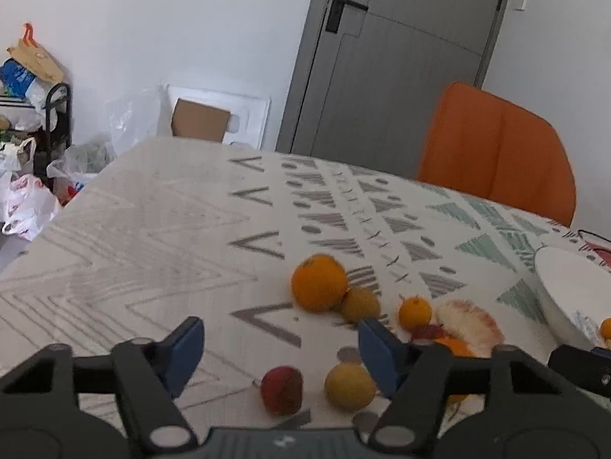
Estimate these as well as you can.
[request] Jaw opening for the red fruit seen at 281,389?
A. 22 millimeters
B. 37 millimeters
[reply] A
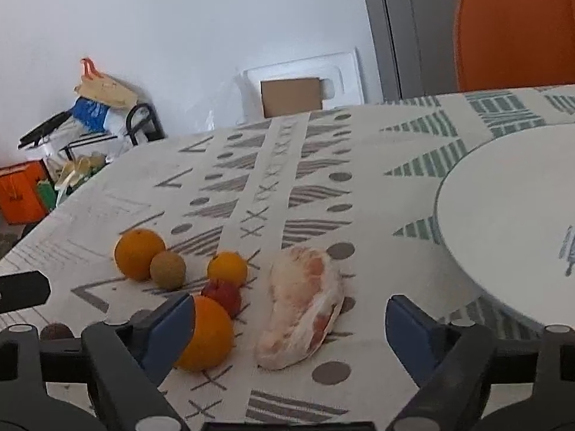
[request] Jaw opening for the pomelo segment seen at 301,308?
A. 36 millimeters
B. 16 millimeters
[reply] A
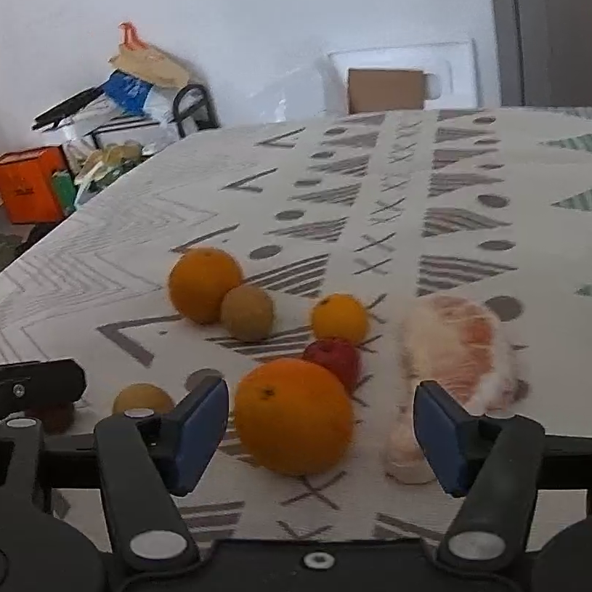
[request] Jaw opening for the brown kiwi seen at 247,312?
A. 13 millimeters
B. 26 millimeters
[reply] B
